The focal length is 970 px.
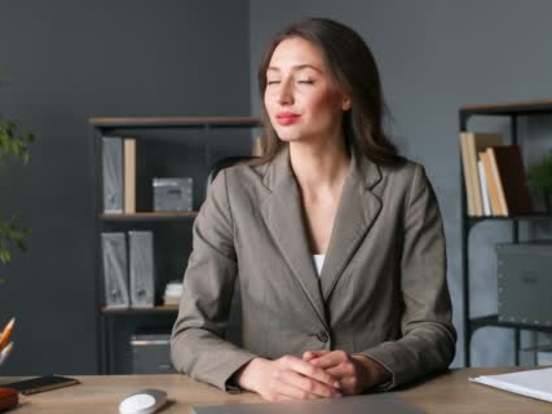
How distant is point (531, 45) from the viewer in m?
3.86

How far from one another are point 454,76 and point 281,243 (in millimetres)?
2459

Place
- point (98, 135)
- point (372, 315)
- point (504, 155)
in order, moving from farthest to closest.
point (98, 135)
point (504, 155)
point (372, 315)

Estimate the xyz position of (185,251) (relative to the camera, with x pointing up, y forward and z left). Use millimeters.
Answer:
(-222, 4830, 451)

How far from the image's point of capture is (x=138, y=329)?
446cm

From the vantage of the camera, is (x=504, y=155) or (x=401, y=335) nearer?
(x=401, y=335)

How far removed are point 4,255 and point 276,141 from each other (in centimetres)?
207

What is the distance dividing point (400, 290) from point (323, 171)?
0.96 ft

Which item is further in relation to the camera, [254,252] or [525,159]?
[525,159]

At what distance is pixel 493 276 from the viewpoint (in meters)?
4.08

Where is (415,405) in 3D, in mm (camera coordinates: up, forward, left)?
(-311, 1508, -219)

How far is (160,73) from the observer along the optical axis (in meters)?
4.83

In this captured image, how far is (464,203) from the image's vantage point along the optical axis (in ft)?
12.5

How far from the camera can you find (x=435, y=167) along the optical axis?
4268 mm

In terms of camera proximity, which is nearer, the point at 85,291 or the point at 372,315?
the point at 372,315

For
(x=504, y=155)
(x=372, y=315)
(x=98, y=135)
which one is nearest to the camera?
(x=372, y=315)

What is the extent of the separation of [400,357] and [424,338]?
14cm

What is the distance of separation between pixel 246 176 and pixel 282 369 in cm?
57

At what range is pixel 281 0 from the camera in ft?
16.2

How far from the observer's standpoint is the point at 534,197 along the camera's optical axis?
12.7 feet

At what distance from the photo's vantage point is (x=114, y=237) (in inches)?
170

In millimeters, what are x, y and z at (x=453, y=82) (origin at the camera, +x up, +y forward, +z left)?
(542, 4184, -770)

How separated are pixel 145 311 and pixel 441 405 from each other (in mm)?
2897
